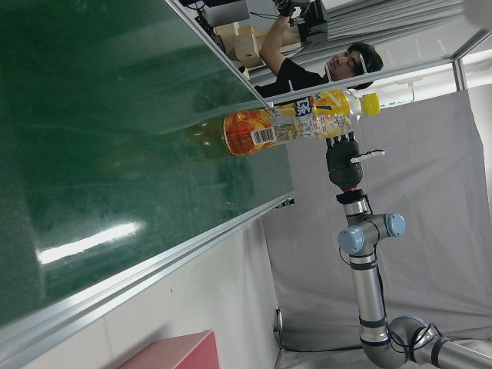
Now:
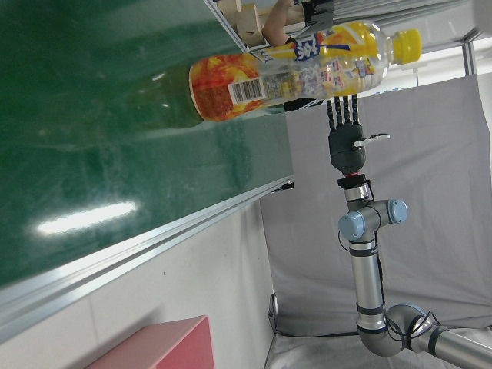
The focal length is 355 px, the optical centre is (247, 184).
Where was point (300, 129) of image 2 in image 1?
[298, 146]
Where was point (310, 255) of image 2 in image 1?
[313, 269]
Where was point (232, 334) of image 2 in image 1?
[238, 349]
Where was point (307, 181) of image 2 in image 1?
[307, 196]
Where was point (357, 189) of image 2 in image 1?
[355, 204]
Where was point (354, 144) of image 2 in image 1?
[351, 161]
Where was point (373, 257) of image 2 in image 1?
[374, 270]
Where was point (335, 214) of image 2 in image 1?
[335, 227]
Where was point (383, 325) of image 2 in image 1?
[385, 337]
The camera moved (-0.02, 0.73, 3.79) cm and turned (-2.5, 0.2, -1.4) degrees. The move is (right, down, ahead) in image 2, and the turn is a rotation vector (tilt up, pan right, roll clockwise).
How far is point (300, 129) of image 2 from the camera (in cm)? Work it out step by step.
In image 1: (298, 146)
Lens distortion: small
Corrected for the turn = (298, 146) rotated by (2.5, -0.2, 1.4) degrees = (298, 132)
Shift in y = 132 − 129 = 3 px, too small to triangulate
Depth ≈ 155.5 cm
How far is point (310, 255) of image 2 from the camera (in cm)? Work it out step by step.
In image 1: (313, 269)
Lens distortion: small
Corrected for the turn = (313, 269) rotated by (2.5, -0.2, 1.4) degrees = (309, 254)
Shift in x = 309 − 310 = -1 px, too small to triangulate
Depth ≈ 156.3 cm
